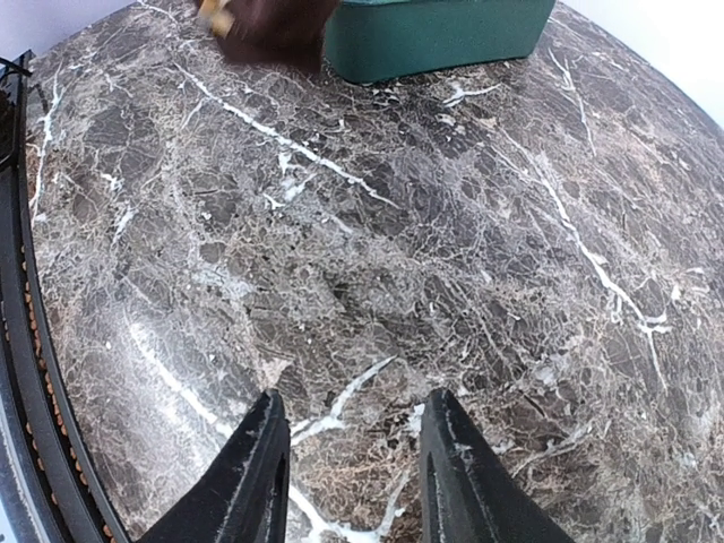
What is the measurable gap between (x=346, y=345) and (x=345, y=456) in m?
0.059

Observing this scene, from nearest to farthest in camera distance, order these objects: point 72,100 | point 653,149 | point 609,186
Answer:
point 609,186 < point 653,149 < point 72,100

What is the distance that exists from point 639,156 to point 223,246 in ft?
1.172

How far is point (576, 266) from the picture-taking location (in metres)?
0.226

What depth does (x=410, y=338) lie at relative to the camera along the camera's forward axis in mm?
207

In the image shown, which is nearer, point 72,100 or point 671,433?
point 671,433

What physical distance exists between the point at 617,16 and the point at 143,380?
68.0cm

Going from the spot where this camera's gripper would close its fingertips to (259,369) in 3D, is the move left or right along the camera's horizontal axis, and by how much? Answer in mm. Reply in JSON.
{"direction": "left", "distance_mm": 50}

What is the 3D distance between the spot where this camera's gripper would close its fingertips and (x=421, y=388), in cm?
12.3

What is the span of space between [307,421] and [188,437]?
0.065 metres

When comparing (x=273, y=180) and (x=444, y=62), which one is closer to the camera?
(x=273, y=180)

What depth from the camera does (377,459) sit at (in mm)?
178

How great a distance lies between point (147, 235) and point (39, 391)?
0.130 meters

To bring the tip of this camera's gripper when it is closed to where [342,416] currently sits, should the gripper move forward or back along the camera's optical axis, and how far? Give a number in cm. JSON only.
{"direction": "forward", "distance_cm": 10.8}

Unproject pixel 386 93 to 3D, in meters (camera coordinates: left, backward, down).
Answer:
(-0.030, -0.296, -0.148)

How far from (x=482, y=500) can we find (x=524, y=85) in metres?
0.365

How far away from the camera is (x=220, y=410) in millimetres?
189

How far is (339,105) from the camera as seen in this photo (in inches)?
11.36

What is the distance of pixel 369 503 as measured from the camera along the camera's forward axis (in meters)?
0.168

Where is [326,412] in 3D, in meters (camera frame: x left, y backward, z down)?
(0.012, -0.189, 0.071)

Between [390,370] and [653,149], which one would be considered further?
[653,149]

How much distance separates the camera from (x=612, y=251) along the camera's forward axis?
0.231 m

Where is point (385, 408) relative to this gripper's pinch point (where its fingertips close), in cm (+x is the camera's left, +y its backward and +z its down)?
(-1.7, -10.9, 4.0)

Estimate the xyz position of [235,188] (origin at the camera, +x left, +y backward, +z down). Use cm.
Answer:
(7.8, -25.2, -5.7)

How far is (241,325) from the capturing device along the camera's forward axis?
8.26 inches

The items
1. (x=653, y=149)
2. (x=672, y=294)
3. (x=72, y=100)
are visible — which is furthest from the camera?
(x=72, y=100)

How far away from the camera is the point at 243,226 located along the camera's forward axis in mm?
238
